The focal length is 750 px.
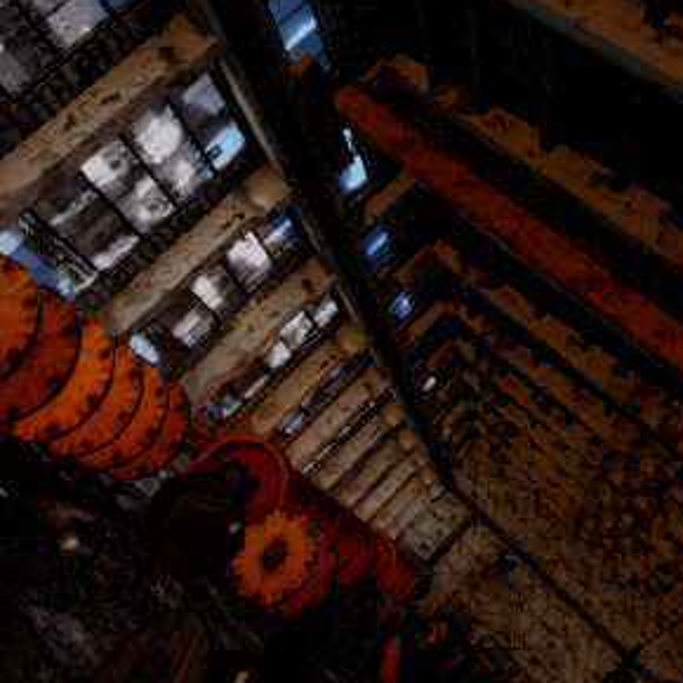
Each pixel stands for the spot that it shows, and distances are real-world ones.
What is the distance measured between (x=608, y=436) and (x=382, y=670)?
1169 centimetres

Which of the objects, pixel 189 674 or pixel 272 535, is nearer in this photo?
pixel 189 674

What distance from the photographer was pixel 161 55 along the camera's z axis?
40.0 feet

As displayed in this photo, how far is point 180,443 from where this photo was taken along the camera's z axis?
42.7ft

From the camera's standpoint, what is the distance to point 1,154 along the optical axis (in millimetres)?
12006

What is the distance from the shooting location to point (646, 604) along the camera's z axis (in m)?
44.3

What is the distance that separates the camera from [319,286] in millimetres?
20166

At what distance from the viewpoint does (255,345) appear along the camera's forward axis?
1995 cm

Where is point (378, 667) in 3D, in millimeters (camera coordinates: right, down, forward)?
(965, 8095, 19431)

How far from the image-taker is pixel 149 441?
39.8 ft

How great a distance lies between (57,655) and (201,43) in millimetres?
9047

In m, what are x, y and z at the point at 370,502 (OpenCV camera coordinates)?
(1.66, 8.43, 40.60)

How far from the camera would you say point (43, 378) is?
9.82m

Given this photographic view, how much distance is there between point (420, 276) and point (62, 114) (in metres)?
16.2

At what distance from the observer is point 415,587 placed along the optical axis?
42931 millimetres

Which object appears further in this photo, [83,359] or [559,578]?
[559,578]

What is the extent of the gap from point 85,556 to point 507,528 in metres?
41.3

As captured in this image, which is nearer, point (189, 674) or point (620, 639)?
point (189, 674)

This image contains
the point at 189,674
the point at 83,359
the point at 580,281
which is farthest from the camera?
the point at 580,281

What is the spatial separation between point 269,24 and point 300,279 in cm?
859

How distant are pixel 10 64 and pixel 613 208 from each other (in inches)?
1100

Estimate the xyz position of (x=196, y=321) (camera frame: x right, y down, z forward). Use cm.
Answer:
(-1018, -158, 5420)

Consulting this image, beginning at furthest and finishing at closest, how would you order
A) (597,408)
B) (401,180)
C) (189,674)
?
(597,408) > (401,180) > (189,674)
